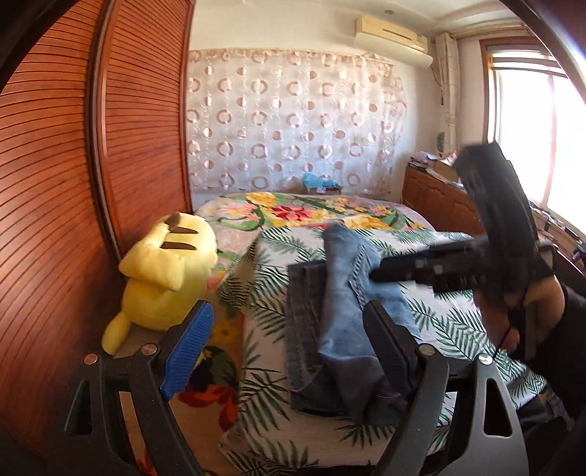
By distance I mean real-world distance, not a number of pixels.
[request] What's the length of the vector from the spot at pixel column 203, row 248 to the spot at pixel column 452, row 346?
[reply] Roughly 2.0 ft in a straight line.
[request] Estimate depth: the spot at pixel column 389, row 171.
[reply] Depth: 6.8 ft.
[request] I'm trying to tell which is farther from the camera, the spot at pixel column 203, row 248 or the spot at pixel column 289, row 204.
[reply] The spot at pixel column 289, row 204 is farther.
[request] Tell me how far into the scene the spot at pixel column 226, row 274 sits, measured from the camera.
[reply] 2.2 ft or so.
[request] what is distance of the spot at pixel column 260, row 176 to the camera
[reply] Approximately 6.7 ft.
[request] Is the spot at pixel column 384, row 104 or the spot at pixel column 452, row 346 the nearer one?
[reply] The spot at pixel column 452, row 346 is closest.
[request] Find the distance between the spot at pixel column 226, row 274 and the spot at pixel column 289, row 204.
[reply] It comes to 2.5 ft.
